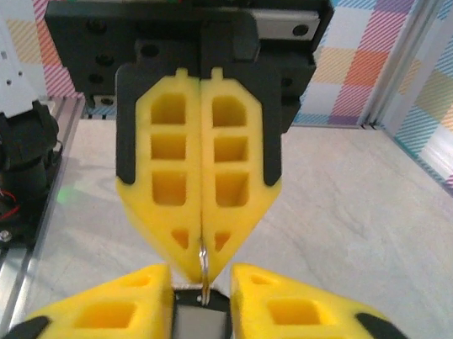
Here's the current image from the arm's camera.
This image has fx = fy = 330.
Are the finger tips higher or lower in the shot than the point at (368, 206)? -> lower
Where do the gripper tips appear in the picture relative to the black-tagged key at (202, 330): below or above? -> above
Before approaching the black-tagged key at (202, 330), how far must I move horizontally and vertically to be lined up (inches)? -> 0.0 in right and 0.4 in down
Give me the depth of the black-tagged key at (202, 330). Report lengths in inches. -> 3.5 in
